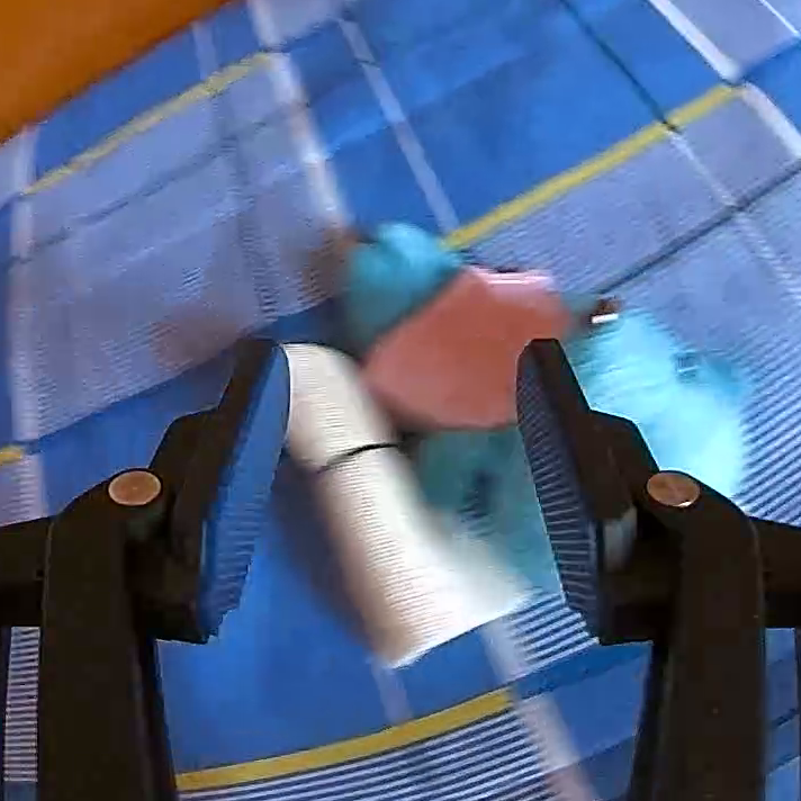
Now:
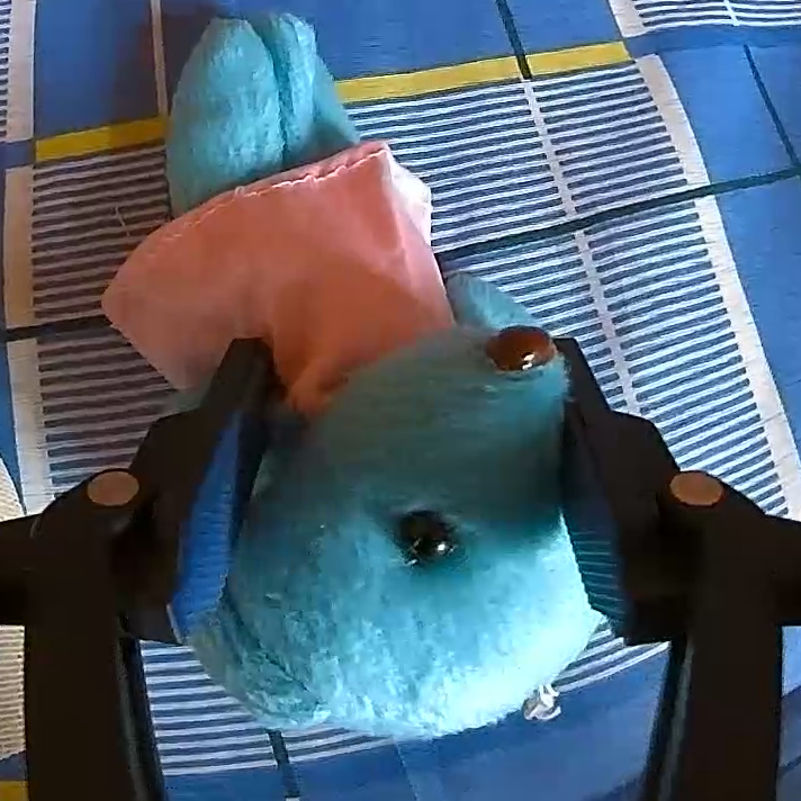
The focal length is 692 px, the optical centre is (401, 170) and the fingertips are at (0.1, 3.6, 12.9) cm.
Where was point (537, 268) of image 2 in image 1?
[723, 246]
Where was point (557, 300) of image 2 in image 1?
[742, 260]
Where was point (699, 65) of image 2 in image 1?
[782, 76]
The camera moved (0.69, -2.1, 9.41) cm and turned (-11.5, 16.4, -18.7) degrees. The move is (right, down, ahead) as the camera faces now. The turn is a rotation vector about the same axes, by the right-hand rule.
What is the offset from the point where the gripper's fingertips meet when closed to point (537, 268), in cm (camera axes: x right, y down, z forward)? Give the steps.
Same point in image 1: (723, 246)
Lens distortion: too large to triangulate
Depth by eye ≈ 16.6 cm
Right of the camera = (x − centre x) × depth / focal length = (537 − 401) × 16.6 / 692 = 3.3 cm
Down from the camera = (y − centre y) × depth / focal length = (268 − 170) × 16.6 / 692 = 2.4 cm
Offset = (right, down, depth) − fingertips = (3.3, 2.4, 16.6) − (0.1, 3.6, 12.9) = (3.2, -1.2, 3.7) cm
If I closed now, would that point be between the fingertips? no
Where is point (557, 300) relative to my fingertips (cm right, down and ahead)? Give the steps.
Same point in image 1: (742, 260)
Lens distortion: too large to triangulate
Depth by eye ≈ 16.3 cm
Right of the camera ≈ 3.8 cm
Down from the camera ≈ 3.2 cm
Offset = (right, down, depth) − fingertips = (3.8, 3.2, 16.3) − (0.1, 3.6, 12.9) = (3.7, -0.4, 3.4) cm
If I closed now, would that point be between the fingertips? no
